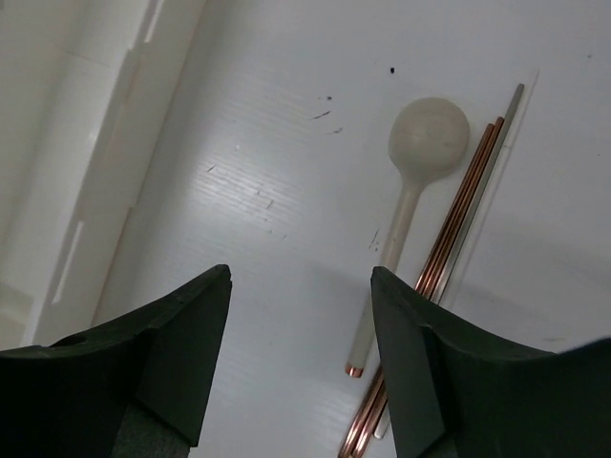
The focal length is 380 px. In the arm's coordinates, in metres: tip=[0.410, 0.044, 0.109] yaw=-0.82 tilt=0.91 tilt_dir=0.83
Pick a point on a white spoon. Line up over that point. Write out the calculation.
White spoon: pixel (430, 134)
Going straight down, the gripper lands at: (320, 260)
Error right in the picture ≈ 0.065 m
Error up in the picture ≈ 0.074 m
Picture right, in the arm's axes = (cos(yaw), sin(yaw)) = (cos(-0.82), sin(-0.82)) = (0.682, -0.731)
Picture up, in the arm's axes = (-sin(yaw), cos(yaw)) = (0.731, 0.682)
Move = error right × picture right + error up × picture up = 0.065 × (0.682, -0.731) + 0.074 × (0.731, 0.682) = (0.098, 0.003) m
Goal = tip + move = (0.410, 0.044) + (0.098, 0.003) = (0.508, 0.047) m
Length of the move = √(0.098² + 0.003²) = 0.098 m
Already lined up (within 0.02 m)? 0.098 ≥ 0.02, so no
